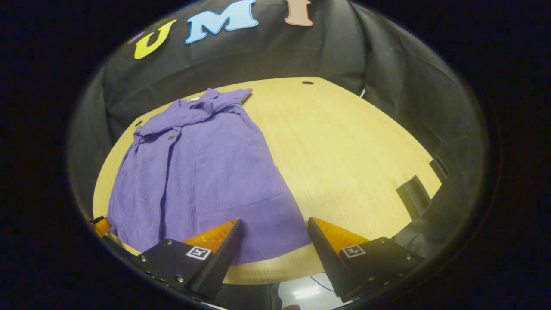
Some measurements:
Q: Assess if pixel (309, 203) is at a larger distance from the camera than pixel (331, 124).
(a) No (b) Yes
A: (a) No
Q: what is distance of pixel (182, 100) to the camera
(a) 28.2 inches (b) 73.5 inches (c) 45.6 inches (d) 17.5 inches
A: (d) 17.5 inches
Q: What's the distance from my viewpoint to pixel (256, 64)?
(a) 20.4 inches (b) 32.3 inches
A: (a) 20.4 inches
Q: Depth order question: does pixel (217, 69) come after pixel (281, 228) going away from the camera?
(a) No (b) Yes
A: (b) Yes
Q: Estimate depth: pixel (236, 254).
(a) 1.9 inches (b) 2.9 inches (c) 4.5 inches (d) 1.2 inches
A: (c) 4.5 inches
